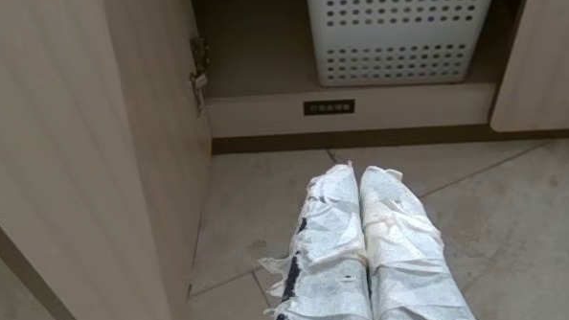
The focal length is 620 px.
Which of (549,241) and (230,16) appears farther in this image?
(230,16)

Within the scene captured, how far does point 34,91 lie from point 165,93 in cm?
28.7

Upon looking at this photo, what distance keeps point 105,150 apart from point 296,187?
438mm

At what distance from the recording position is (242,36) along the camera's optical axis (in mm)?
1006

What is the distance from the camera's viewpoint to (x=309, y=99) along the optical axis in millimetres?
868

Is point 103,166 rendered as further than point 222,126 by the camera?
No

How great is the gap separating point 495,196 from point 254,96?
0.371 meters

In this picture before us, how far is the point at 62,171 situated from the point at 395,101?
0.552m

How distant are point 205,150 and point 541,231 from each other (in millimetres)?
476

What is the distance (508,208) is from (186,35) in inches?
19.47

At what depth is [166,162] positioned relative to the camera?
2.203ft

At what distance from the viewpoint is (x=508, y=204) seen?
2.861 ft

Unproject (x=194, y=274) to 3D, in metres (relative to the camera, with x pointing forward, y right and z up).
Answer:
(0.832, -0.120, -0.155)

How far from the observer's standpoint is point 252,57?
97.4 centimetres

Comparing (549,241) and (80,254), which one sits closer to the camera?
(80,254)

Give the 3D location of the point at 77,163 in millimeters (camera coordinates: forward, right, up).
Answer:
(455, -149, -3)

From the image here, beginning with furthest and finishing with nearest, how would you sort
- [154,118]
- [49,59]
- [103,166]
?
[154,118] → [103,166] → [49,59]

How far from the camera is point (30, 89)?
0.389 m

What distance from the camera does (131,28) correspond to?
57.9 cm

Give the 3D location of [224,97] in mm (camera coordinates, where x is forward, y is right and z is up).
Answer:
(877, -82, 85)

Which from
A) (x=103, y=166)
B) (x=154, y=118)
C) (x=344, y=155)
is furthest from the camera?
(x=344, y=155)

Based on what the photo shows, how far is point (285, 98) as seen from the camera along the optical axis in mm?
868

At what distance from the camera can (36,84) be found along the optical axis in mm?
398
